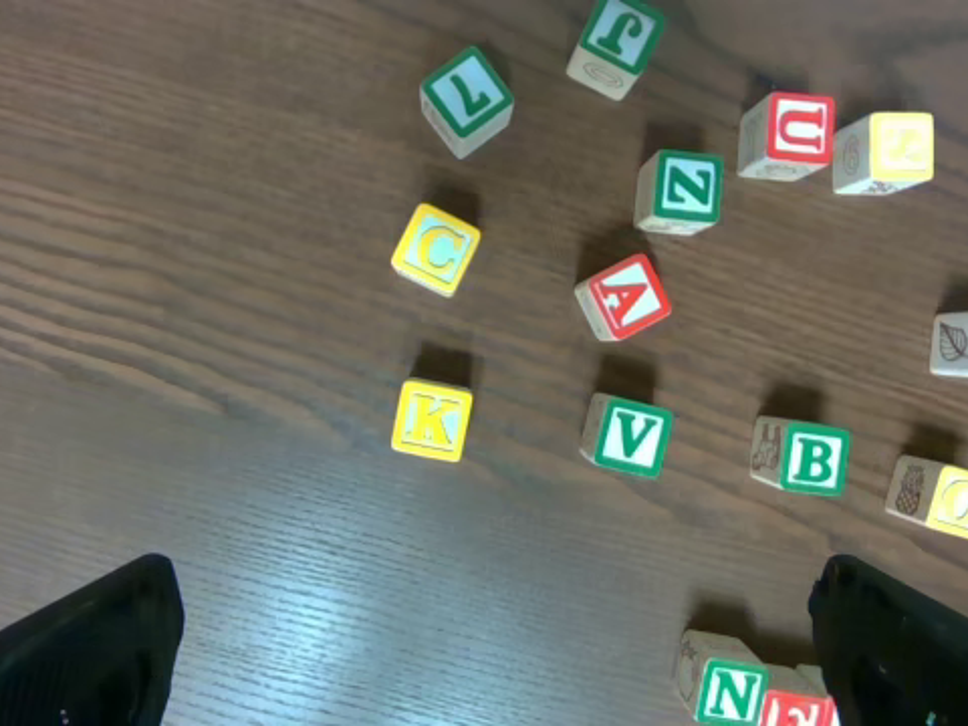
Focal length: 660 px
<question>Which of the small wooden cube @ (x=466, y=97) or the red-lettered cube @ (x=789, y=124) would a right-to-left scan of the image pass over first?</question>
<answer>The red-lettered cube</answer>
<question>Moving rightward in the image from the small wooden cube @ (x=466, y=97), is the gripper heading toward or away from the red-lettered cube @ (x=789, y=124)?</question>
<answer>Toward</answer>
